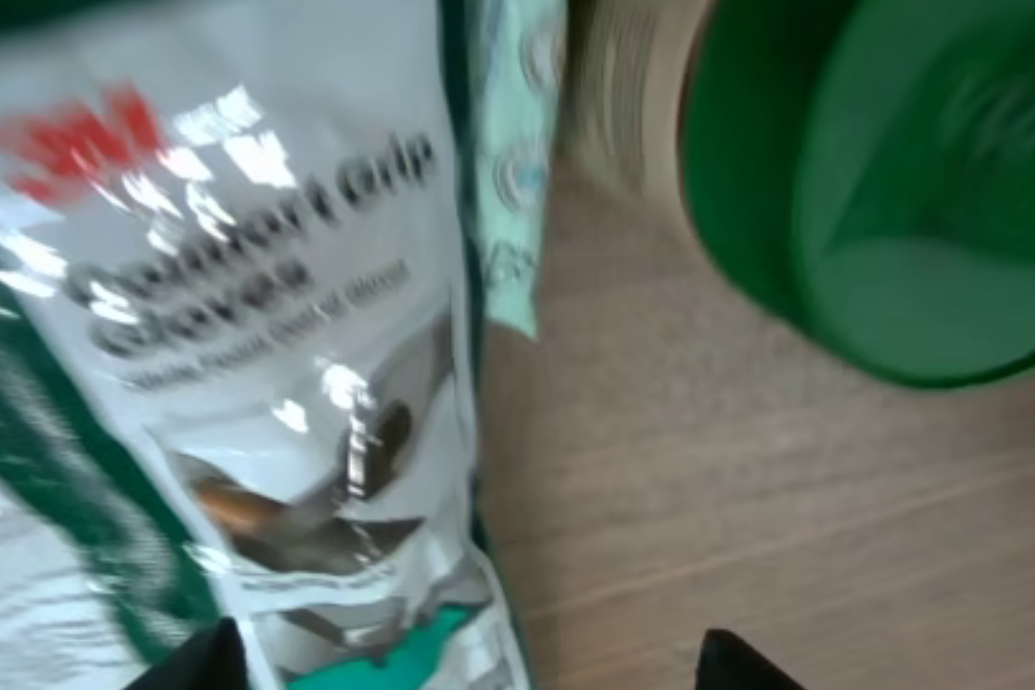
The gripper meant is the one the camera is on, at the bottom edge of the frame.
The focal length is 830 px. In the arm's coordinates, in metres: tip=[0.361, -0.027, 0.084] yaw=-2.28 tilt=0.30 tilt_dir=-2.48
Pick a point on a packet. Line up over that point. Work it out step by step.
Packet: pixel (90, 161)
Spot straight below the gripper: (387, 450)
Offset right in the picture ≈ -0.034 m
Offset up in the picture ≈ 0.052 m
Picture right, in the arm's axes = (cos(yaw), sin(yaw)) = (cos(-2.28), sin(-2.28)) = (-0.651, -0.759)
Picture up, in the arm's axes = (-sin(yaw), cos(yaw)) = (0.759, -0.651)
Move = offset right × picture right + offset up × picture up = -0.034 × (-0.651, -0.759) + 0.052 × (0.759, -0.651) = (0.062, -0.008) m
Goal = tip + move = (0.361, -0.027) + (0.062, -0.008) = (0.423, -0.035) m
Distance to move = √(0.062² + (-0.008)²) = 0.063 m
Already lined up (within 0.02 m)? 0.063 ≥ 0.02, so no
